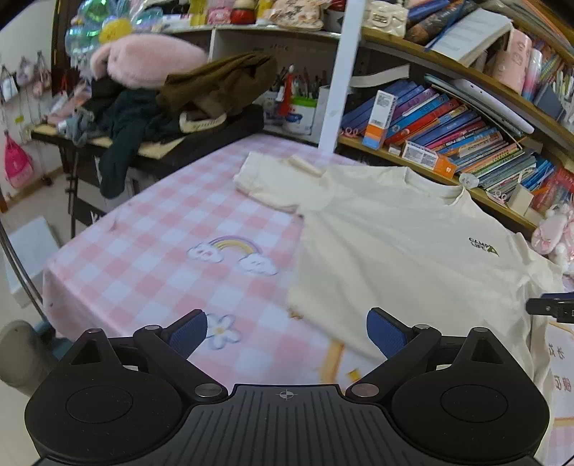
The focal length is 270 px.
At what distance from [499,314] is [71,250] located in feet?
1.89

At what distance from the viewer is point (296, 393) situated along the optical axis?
2.35 inches

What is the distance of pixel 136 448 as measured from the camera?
0.119 ft

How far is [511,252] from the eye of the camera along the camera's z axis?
1.431 ft

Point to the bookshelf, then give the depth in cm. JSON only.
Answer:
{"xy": [448, 118], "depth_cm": 54.0}

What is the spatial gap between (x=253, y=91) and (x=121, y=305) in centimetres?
49.3

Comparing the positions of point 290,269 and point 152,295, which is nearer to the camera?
point 152,295

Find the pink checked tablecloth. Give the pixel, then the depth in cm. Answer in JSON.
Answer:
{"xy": [151, 251], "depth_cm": 27.9}

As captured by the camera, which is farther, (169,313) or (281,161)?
(281,161)

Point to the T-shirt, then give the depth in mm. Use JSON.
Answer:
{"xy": [402, 251], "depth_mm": 353}

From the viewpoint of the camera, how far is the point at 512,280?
35.1cm

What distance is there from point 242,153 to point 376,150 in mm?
320

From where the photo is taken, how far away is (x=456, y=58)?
1.153 ft

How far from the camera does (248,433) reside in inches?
1.81

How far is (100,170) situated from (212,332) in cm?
50.0

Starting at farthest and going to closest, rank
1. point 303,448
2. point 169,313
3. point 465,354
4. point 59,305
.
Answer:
point 59,305
point 169,313
point 465,354
point 303,448

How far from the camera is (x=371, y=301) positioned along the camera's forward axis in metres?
0.28

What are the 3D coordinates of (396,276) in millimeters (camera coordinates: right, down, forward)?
(135, 35, 311)

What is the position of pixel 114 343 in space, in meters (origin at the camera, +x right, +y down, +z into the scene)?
(-0.063, 0.035, 0.080)

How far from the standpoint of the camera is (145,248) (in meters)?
0.28
